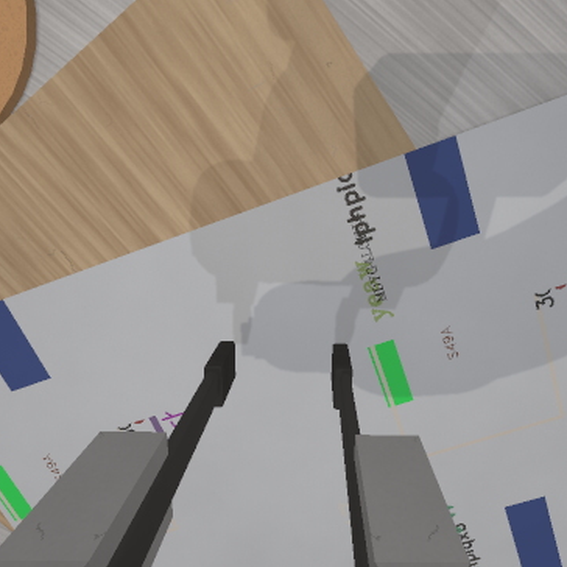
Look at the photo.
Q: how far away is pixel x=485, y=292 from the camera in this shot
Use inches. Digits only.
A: 5.1
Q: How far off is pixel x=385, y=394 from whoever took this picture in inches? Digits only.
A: 5.8
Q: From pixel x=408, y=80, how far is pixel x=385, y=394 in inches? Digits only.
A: 4.7
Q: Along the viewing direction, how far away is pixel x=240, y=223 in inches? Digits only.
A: 5.3
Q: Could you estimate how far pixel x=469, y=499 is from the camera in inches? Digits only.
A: 6.2
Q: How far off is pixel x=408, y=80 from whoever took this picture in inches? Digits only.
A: 4.5
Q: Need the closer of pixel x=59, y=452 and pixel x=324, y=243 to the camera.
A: pixel x=324, y=243
